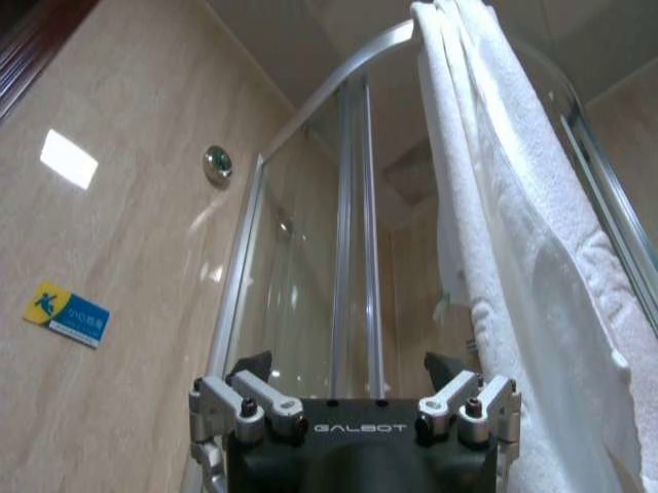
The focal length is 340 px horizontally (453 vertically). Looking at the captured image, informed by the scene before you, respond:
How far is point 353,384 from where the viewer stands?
1.676 ft

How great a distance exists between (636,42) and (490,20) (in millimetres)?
931

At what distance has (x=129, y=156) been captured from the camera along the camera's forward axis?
0.809 m

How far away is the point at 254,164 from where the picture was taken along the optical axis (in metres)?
1.126

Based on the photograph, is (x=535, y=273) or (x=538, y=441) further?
(x=535, y=273)

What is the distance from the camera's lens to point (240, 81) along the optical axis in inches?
47.69

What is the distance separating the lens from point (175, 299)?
77.0 centimetres

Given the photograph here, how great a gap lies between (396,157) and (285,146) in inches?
14.91

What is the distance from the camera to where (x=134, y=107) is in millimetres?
860

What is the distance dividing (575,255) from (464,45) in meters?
0.438

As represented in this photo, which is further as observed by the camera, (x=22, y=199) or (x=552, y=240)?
(x=22, y=199)

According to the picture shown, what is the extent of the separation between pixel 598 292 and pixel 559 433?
0.116 m

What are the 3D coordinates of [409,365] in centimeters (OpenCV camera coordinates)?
(31.7, 35.3, 140.2)

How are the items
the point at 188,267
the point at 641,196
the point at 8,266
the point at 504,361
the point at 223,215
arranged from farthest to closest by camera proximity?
the point at 641,196 → the point at 223,215 → the point at 188,267 → the point at 8,266 → the point at 504,361

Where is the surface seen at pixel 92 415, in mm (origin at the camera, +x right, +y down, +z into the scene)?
(-427, 216, 587)

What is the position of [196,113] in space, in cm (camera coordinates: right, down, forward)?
(-41.5, -31.6, 101.3)

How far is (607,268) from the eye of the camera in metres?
0.345

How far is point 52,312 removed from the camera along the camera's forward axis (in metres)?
0.597

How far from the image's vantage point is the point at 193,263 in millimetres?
846

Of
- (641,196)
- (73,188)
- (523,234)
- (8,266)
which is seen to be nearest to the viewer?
(523,234)

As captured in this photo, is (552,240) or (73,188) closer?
(552,240)

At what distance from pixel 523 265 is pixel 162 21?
43.80 inches

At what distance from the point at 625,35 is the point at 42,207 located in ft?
5.702
